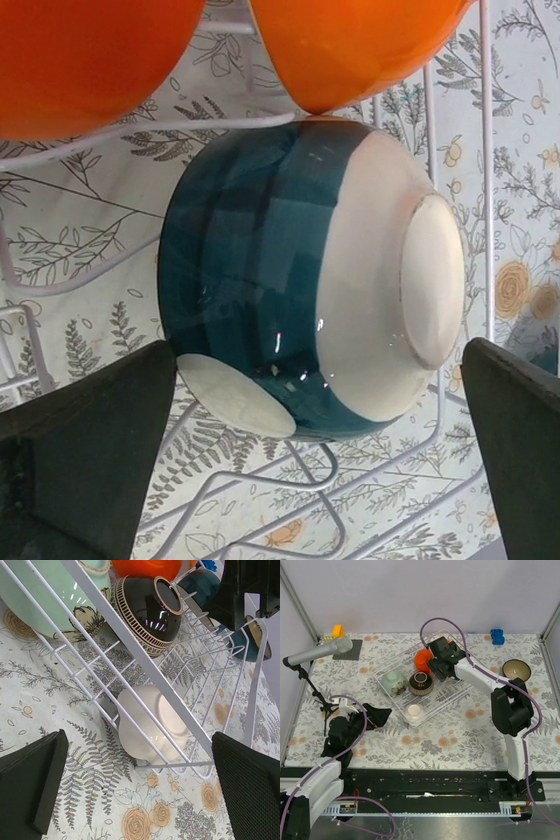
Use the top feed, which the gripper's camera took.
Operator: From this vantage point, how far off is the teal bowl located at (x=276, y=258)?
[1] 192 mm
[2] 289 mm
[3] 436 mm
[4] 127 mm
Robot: 4
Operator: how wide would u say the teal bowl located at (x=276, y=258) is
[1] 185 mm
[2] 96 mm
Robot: 2
